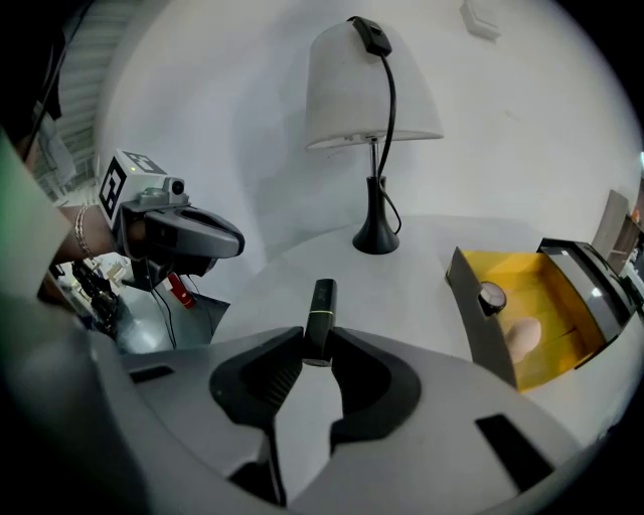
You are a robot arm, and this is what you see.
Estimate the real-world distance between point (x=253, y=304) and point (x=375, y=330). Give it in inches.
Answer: 7.6 in
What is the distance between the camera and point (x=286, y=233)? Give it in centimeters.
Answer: 55.0 cm
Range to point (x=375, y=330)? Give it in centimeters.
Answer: 16.7 cm
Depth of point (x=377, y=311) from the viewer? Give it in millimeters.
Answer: 189 mm
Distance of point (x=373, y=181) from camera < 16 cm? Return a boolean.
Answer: false
